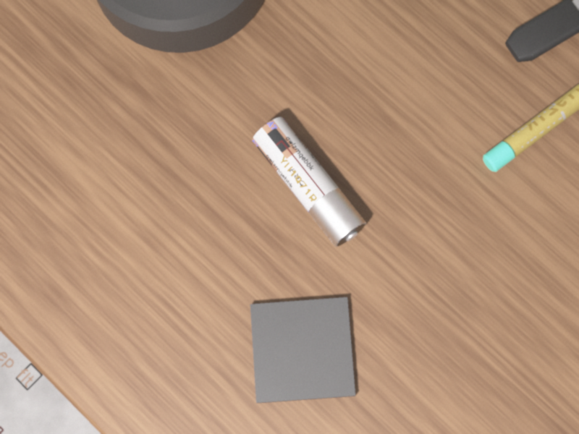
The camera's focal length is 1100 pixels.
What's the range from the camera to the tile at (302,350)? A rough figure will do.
50 centimetres
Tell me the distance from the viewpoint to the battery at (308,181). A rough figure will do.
51 centimetres
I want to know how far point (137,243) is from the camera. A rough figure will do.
52 centimetres
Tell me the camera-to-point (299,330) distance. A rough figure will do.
51 centimetres
